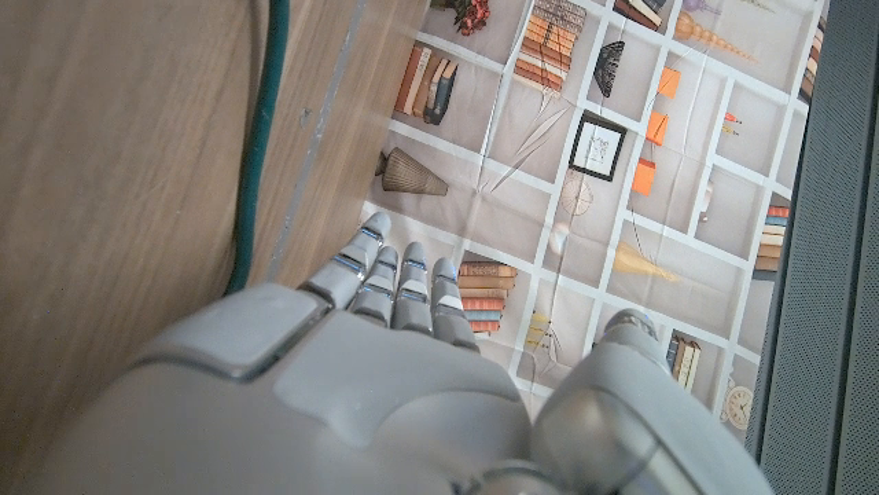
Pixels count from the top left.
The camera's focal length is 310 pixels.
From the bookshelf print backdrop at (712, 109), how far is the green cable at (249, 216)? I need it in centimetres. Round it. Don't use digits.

eighty-six centimetres

